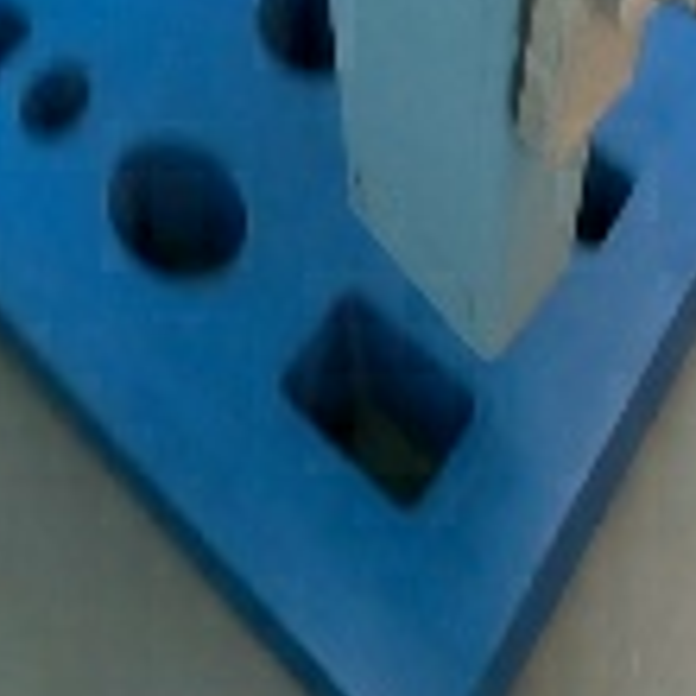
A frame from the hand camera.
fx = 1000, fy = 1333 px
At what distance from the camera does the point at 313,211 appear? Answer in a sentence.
The estimated depth of the point at 313,211 from the camera is 26.6 cm.
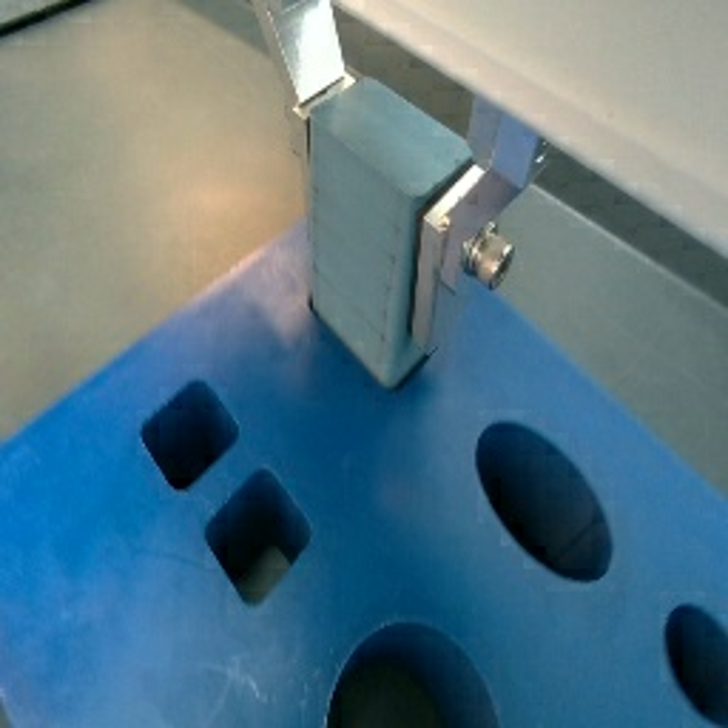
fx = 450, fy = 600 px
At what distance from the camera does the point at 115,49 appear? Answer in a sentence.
The estimated depth of the point at 115,49 from the camera is 32.2 cm.
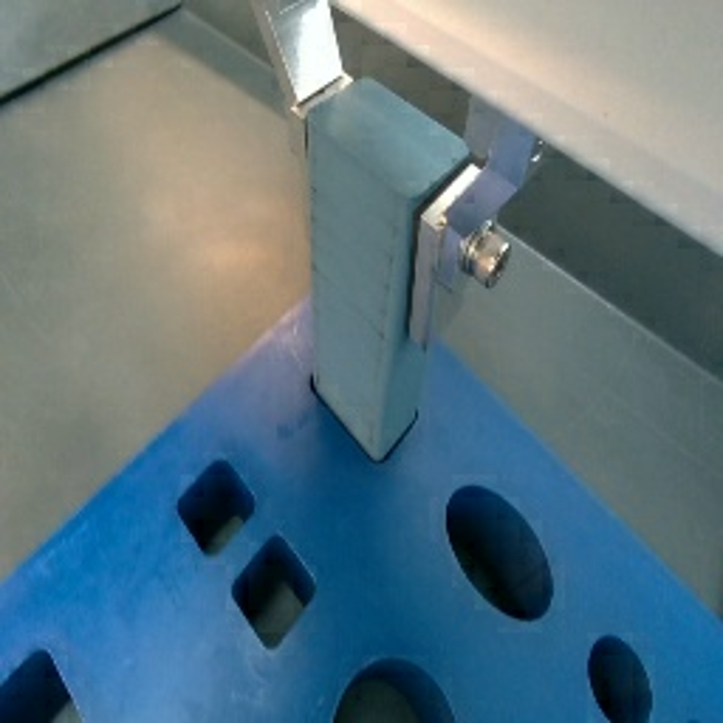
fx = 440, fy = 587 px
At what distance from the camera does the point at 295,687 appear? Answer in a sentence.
The estimated depth of the point at 295,687 from the camera is 14.3 cm.
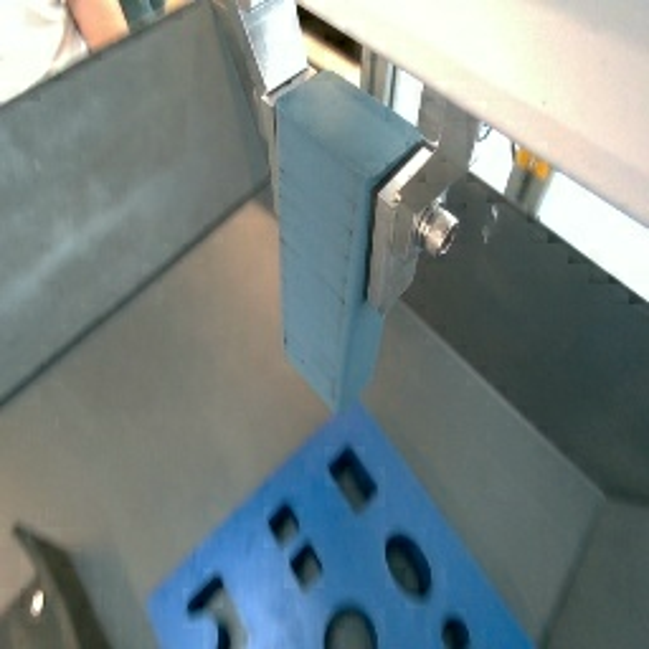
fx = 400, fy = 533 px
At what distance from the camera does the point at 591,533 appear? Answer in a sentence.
The estimated depth of the point at 591,533 from the camera is 38.2 cm.
